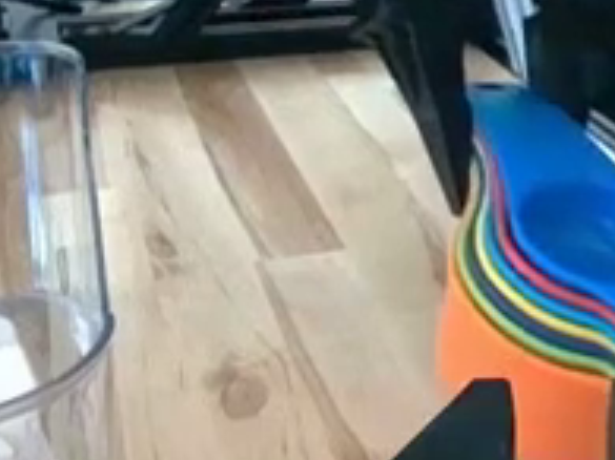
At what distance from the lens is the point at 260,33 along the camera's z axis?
756 millimetres

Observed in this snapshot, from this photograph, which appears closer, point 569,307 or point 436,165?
point 569,307

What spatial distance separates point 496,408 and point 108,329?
318 millimetres

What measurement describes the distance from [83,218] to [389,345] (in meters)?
0.188

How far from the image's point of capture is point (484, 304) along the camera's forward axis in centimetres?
32.1

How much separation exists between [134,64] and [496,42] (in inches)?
10.08

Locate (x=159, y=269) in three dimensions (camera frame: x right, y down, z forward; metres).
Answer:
(-0.064, 0.018, 0.479)

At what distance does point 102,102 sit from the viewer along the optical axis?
680 millimetres

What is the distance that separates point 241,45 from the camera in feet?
2.476

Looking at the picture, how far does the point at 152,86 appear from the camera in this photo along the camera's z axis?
71.0 cm

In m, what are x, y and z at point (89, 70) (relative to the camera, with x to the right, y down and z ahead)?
(-0.144, -0.109, 0.735)

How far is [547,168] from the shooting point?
1.057 feet

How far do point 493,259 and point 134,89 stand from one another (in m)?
0.436

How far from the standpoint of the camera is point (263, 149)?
0.602 meters

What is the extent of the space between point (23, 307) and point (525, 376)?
9.03 inches

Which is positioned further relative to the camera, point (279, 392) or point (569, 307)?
point (279, 392)

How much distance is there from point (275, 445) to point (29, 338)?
126 millimetres

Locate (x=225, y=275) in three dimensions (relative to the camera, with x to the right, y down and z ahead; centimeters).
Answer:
(-3.4, 2.1, 47.0)

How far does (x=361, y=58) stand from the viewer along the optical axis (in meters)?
0.753

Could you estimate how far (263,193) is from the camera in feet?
1.795
